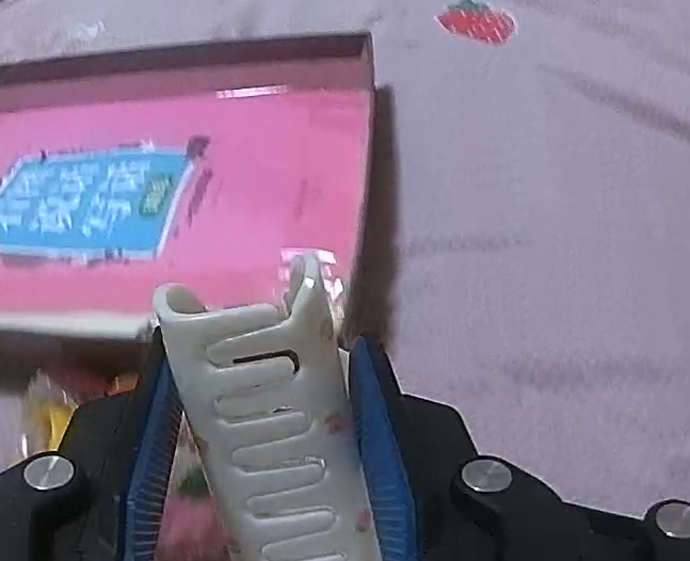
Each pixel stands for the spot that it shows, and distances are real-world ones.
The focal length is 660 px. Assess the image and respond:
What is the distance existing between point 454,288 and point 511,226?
1.78 inches

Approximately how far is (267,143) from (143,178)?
0.072 metres

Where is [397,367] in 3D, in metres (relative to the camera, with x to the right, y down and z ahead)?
(0.020, 0.034, 0.251)

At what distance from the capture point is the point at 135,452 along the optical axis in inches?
3.34

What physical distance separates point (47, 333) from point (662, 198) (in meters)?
0.282

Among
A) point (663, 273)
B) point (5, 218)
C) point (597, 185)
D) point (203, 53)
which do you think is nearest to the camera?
point (663, 273)

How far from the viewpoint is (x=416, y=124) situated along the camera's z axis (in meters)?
0.356

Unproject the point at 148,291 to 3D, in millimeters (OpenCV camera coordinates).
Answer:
(-88, 6, 288)

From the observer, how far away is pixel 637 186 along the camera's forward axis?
302 millimetres

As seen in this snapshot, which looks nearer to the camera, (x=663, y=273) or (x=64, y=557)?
(x=64, y=557)

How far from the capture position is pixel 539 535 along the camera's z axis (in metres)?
0.071

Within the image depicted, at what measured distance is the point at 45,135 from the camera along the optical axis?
38.9 centimetres

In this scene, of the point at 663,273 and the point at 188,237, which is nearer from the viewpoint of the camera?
the point at 663,273

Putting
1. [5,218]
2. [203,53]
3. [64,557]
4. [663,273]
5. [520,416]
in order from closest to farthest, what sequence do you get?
[64,557] → [520,416] → [663,273] → [5,218] → [203,53]

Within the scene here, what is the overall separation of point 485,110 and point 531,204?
8.1 cm

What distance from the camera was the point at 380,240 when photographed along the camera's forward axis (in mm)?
297

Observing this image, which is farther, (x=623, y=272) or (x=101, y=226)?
(x=101, y=226)

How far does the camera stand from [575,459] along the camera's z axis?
21.3 centimetres

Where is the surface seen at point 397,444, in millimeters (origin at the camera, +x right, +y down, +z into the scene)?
(8, 23, 91)

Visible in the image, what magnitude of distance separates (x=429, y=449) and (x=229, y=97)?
347 mm

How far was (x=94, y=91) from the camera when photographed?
404mm

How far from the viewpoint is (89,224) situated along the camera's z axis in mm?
322

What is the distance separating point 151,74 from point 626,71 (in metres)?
0.304
